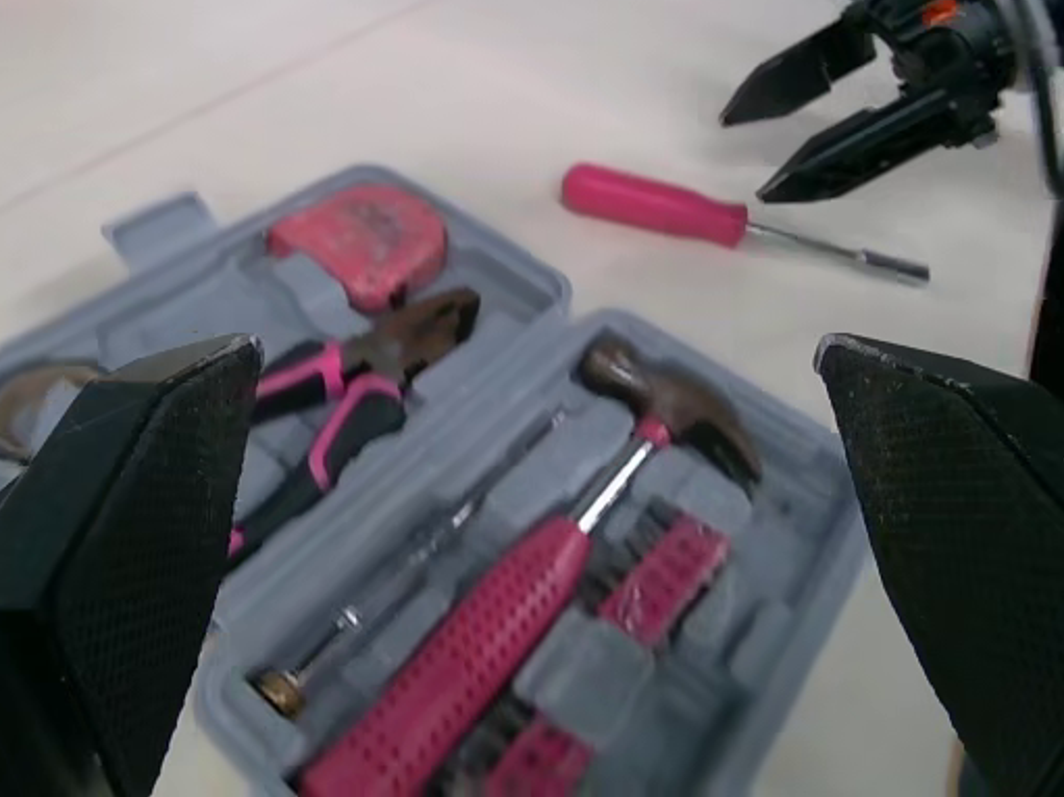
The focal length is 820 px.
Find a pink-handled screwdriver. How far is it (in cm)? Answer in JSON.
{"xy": [604, 194], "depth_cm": 37.8}
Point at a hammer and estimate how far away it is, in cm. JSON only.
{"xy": [392, 752], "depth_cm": 19.3}
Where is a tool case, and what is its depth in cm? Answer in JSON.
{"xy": [679, 714], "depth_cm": 21.3}
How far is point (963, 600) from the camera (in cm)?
7.3
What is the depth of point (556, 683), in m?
0.209
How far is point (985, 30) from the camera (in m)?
0.309
